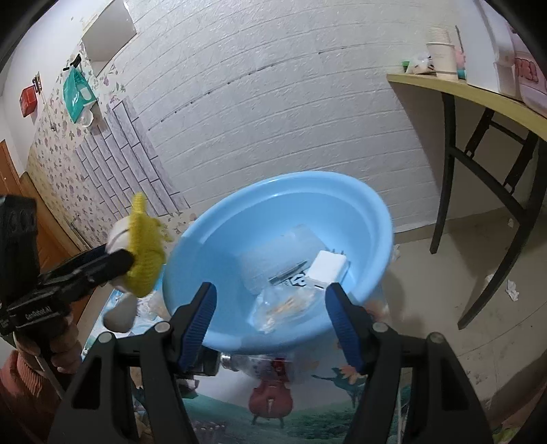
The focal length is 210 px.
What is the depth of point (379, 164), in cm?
64.7
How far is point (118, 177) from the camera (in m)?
0.829
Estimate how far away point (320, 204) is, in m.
0.283
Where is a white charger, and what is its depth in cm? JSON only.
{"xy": [329, 267], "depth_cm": 23.4}
